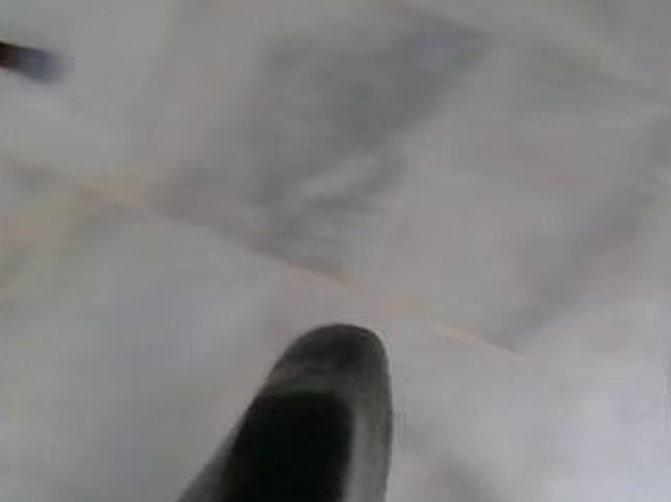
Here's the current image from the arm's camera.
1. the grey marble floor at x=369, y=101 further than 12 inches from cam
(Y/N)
Y
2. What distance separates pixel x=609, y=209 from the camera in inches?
It's about 26.7 inches away.
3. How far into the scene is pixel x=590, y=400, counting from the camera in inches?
Maybe 24.4 inches.
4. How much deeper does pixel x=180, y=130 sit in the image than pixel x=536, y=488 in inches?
Depth difference is 7.0 inches.
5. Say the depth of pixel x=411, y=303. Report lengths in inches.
The camera is 26.2 inches from pixel x=411, y=303.
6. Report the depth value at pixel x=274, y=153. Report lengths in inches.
I'd estimate 29.4 inches.
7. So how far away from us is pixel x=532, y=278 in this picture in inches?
That's 26.0 inches.
